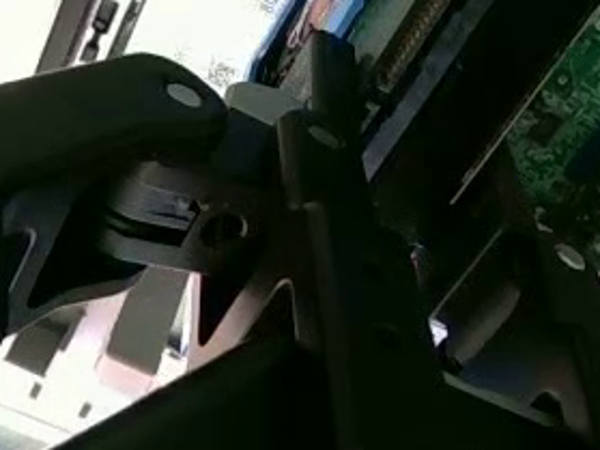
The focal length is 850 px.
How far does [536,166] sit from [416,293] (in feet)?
1.384

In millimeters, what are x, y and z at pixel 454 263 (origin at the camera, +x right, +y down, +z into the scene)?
(24, 6, 133)

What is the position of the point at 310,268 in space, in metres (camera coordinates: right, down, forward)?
(0.001, 0.004, 0.089)

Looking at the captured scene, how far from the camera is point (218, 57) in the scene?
0.320 metres

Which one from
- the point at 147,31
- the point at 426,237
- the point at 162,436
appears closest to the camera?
the point at 162,436

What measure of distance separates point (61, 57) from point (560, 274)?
0.799 feet

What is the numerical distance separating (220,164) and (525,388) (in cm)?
4.8

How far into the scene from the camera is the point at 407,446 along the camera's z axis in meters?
0.073

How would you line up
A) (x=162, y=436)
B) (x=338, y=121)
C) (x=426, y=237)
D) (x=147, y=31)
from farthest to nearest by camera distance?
(x=147, y=31)
(x=426, y=237)
(x=338, y=121)
(x=162, y=436)

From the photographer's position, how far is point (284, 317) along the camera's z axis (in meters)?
0.096

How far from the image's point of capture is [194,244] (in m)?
0.110

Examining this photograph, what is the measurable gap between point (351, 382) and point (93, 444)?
2.2cm

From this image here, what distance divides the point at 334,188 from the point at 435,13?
0.143 ft

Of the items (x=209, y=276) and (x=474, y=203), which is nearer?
(x=209, y=276)

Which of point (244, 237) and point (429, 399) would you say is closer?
point (429, 399)

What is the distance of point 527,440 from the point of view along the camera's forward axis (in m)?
0.087

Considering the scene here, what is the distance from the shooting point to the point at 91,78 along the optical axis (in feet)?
0.340

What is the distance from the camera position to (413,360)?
8.2cm

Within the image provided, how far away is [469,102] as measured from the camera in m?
0.132

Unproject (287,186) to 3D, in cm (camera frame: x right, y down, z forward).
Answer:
(-0.1, -0.5, 10.3)

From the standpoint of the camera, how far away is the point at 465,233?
0.440 ft

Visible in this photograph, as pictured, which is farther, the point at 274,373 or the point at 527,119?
the point at 527,119
